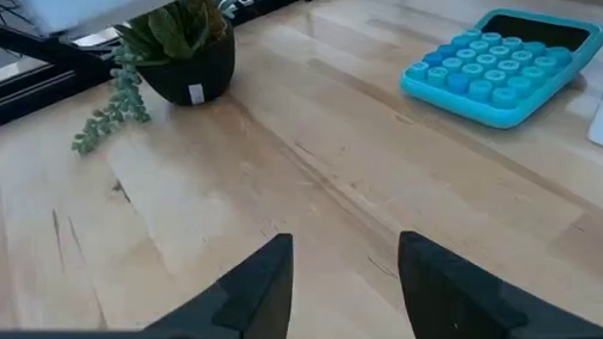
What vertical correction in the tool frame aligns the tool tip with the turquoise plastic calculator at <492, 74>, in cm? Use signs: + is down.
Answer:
-2.9
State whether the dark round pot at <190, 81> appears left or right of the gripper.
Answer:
left
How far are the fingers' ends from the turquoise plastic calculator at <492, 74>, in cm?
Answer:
25.0
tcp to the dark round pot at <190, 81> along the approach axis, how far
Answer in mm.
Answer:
270
